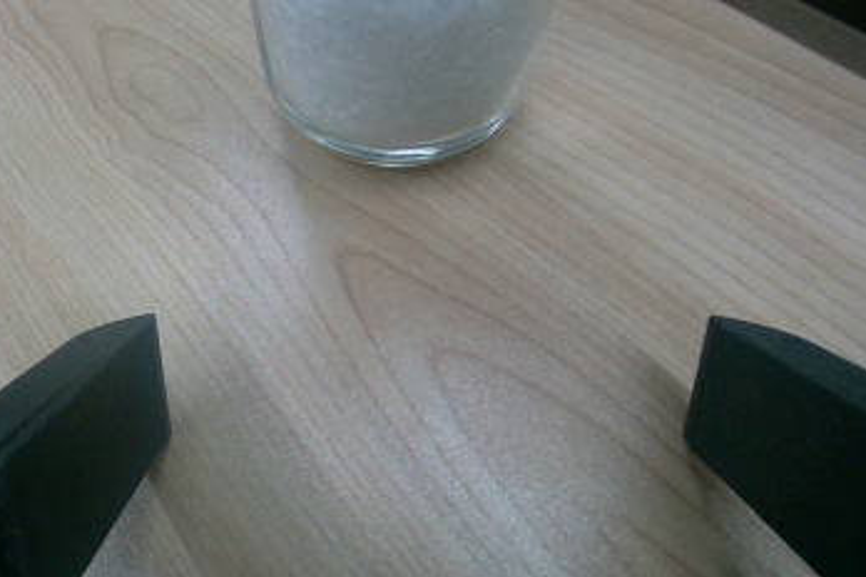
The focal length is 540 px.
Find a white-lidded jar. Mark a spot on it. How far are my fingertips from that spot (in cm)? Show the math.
Where the fingertips would meet: pixel (419, 340), depth: about 11.2 cm
White-lidded jar: pixel (391, 70), depth: about 8.3 cm
Ahead = object depth - fingertip depth = 8.3 - 11.2 = -2.9 cm
Right of the fingertips: about -0.7 cm
Down from the fingertips: about -4.4 cm
Straight-line distance = sqrt(ahead^2 + right^2 + down^2) = sqrt((-2.9)^2 + (-0.7)^2 + (-4.4)^2) = 5.3 cm
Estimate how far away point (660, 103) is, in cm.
12.0
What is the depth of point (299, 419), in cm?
8.9
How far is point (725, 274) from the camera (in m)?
0.100
